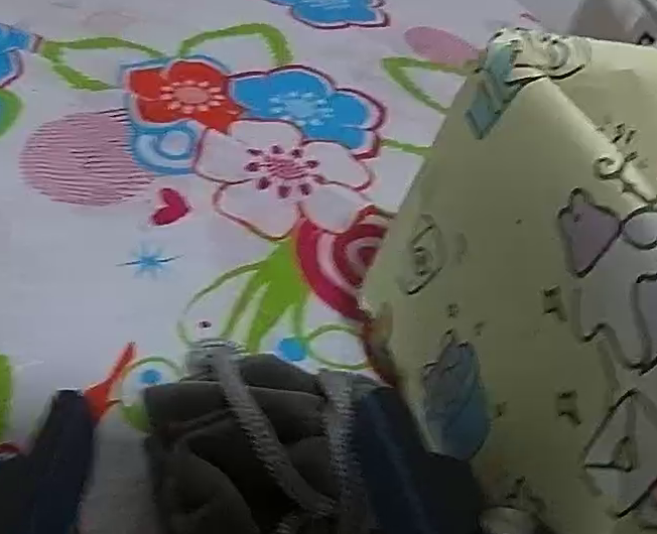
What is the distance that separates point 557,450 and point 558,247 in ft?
0.12

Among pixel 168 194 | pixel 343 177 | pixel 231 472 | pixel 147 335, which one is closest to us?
pixel 231 472

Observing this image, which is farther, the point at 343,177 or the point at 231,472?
the point at 343,177

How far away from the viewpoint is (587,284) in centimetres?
9.4

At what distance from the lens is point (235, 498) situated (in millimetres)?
113

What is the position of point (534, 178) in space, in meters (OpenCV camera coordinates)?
(0.037, -0.015, 0.104)

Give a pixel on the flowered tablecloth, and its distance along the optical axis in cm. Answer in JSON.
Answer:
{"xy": [47, 263], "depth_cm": 18.4}

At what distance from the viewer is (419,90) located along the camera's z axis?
1.007 feet

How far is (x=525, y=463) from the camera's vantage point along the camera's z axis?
0.362ft

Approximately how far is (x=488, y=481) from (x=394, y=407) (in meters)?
0.03

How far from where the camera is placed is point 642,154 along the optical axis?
0.15m

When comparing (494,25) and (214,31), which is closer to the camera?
(214,31)

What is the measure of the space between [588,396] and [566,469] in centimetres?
1.5

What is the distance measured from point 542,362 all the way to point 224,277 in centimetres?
11.5

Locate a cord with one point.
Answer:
[273, 434]

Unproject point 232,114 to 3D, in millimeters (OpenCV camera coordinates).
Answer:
(-41, -66, 260)

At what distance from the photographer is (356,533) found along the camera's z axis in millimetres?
117

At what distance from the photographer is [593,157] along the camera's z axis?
9.3cm

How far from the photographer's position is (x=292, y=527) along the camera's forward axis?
0.373 feet
